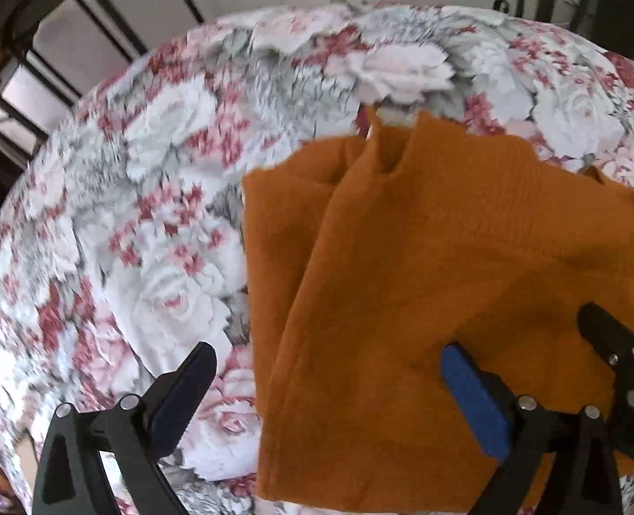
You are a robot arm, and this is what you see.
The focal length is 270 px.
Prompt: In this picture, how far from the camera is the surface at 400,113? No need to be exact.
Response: About 144 mm

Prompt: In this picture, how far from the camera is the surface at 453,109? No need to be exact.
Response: About 136 mm

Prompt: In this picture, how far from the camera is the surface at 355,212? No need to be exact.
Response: About 107 mm

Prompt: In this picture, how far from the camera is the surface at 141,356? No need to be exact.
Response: About 141 mm

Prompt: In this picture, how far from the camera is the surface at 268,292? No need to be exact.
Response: About 115 mm

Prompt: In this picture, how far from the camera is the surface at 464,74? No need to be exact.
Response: About 126 mm

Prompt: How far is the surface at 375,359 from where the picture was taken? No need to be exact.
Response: About 107 mm

